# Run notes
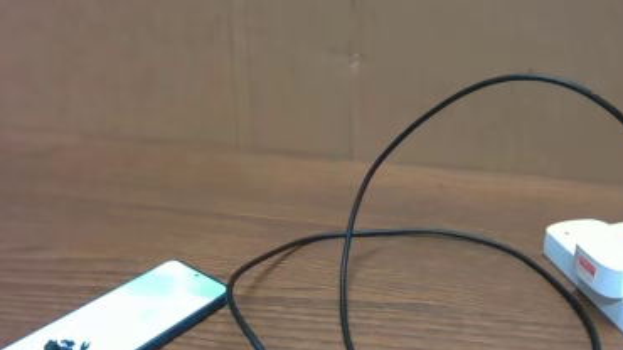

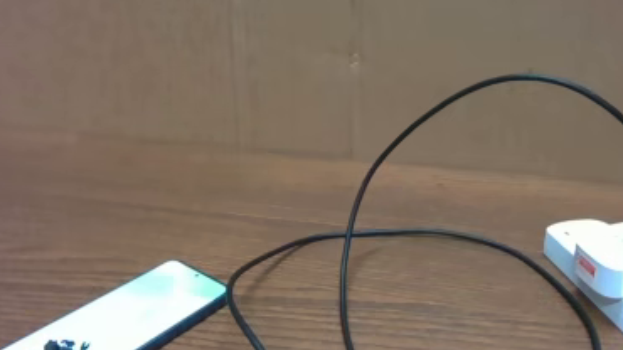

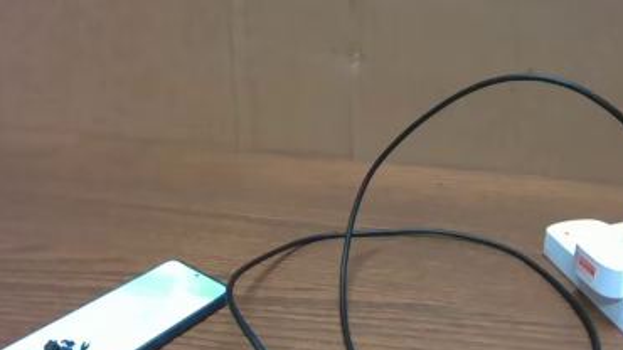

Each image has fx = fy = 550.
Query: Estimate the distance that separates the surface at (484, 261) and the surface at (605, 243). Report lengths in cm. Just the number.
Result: 10.6
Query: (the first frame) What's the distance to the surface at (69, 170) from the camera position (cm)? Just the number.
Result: 66.4
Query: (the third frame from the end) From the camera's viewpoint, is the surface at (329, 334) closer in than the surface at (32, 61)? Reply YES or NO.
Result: YES.
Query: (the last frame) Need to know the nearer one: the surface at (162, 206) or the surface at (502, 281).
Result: surface at (502, 281)
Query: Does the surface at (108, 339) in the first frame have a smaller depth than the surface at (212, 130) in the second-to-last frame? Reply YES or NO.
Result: YES.
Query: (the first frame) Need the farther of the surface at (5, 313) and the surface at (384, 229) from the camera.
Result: surface at (384, 229)
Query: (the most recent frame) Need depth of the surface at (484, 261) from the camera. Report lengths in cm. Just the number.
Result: 44.7
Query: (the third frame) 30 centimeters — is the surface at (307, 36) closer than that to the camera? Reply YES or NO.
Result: NO.
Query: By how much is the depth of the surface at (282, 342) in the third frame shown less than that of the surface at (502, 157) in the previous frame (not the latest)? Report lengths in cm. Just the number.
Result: 22.4
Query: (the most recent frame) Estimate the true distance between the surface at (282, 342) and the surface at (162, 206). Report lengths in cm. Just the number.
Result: 24.9
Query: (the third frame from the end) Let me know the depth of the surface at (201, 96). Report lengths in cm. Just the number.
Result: 69.7
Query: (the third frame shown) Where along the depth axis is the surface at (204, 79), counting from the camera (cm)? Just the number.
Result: 68.6
